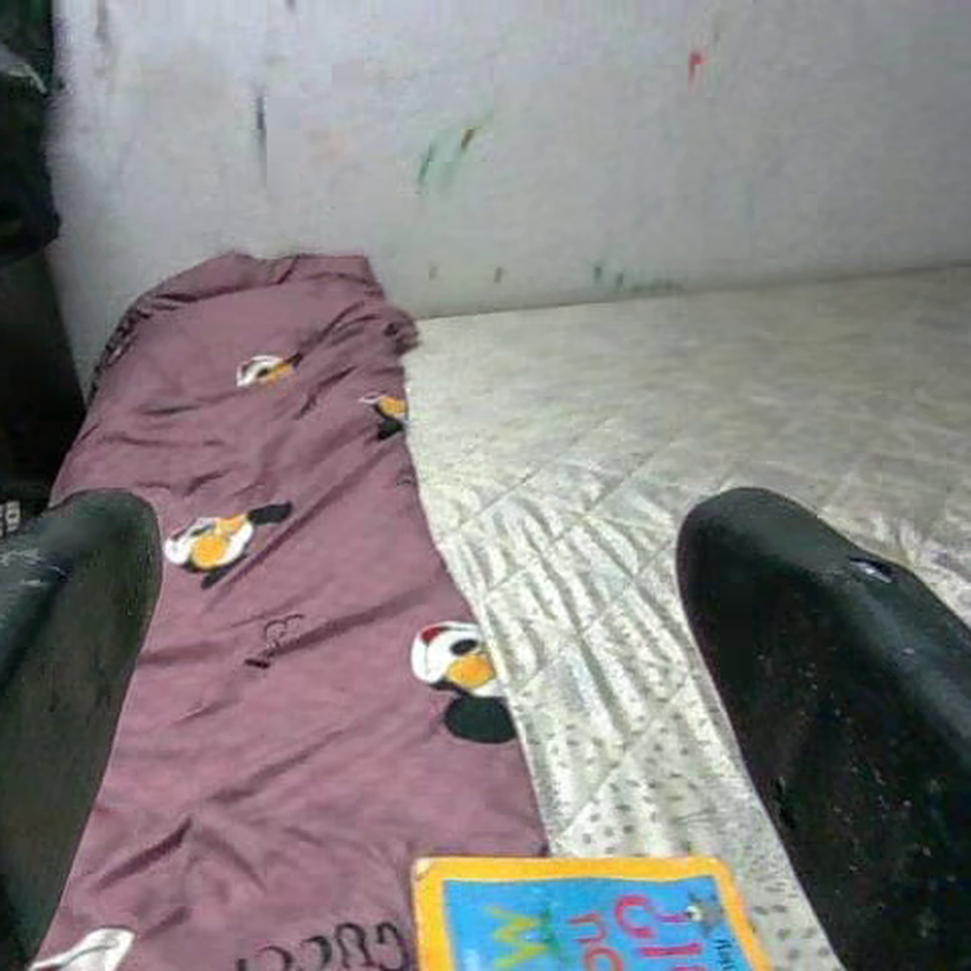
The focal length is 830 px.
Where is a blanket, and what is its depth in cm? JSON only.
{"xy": [286, 670], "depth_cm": 62.5}
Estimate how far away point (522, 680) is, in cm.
62.3
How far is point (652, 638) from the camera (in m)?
0.65
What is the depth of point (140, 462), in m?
0.96
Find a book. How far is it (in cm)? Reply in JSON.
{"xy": [587, 917], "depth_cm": 43.1}
